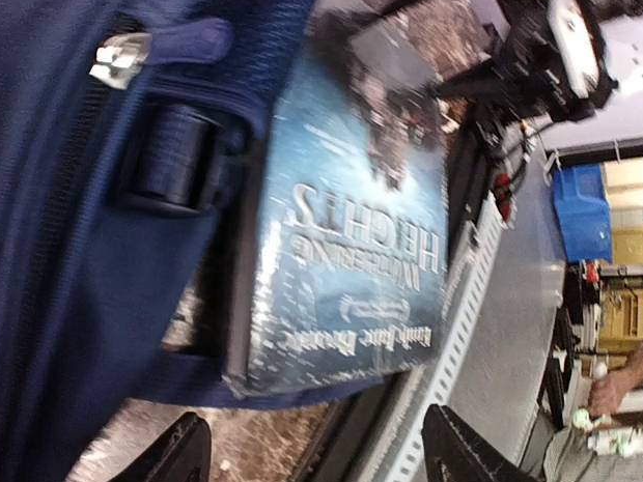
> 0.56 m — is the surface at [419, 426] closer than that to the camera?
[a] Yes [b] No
[a]
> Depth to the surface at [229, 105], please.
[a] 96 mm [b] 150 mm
[a]
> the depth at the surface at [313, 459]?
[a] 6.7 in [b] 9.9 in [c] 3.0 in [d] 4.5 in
[a]
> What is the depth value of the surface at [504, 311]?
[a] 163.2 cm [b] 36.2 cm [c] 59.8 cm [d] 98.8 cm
[b]
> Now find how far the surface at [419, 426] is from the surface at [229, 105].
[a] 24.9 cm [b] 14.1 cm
[a]
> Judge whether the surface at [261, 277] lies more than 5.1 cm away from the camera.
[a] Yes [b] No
[a]
